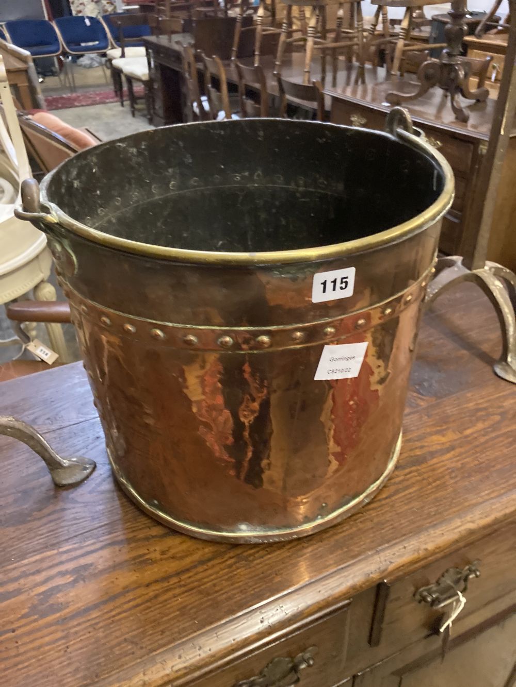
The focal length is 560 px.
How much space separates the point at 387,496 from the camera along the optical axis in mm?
724

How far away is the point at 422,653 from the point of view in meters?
0.88

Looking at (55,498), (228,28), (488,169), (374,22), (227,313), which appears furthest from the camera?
(228,28)

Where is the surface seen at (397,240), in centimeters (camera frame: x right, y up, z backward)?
(12, 9, -47)

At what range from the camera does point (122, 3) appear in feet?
25.7

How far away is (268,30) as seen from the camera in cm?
421

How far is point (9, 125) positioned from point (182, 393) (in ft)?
4.58

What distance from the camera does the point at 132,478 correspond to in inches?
26.2

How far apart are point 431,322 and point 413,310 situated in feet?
1.70

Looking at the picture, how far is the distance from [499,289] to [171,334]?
691 millimetres

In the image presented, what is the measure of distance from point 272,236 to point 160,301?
480 mm

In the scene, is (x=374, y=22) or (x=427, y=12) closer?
(x=374, y=22)

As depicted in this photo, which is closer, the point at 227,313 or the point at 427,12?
the point at 227,313

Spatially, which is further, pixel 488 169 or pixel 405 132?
pixel 488 169

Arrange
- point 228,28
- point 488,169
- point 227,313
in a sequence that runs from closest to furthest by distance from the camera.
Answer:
1. point 227,313
2. point 488,169
3. point 228,28

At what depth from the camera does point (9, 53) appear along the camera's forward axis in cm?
311

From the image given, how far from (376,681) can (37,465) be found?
60 cm

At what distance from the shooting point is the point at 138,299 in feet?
1.56

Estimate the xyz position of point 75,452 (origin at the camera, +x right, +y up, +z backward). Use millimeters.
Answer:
(-260, -155, -799)

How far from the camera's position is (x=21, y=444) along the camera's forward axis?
82 centimetres

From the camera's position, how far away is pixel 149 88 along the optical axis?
5.07 metres

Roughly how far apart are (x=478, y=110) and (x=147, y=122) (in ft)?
13.5

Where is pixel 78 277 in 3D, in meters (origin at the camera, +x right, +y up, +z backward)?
(-0.16, 0.06, -0.51)
